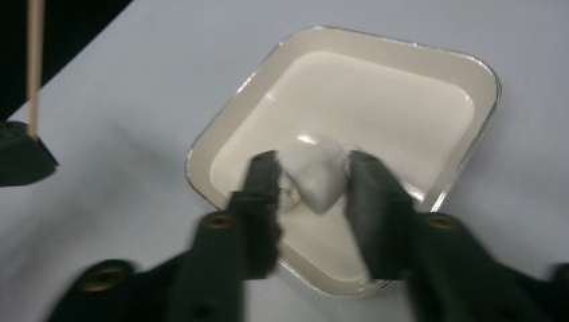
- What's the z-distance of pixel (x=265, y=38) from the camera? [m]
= 0.270
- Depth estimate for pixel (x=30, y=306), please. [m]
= 0.210
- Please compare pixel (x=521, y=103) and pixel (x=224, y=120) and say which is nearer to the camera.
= pixel (x=521, y=103)
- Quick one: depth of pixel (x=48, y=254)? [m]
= 0.229
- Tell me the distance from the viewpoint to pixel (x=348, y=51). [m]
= 0.213
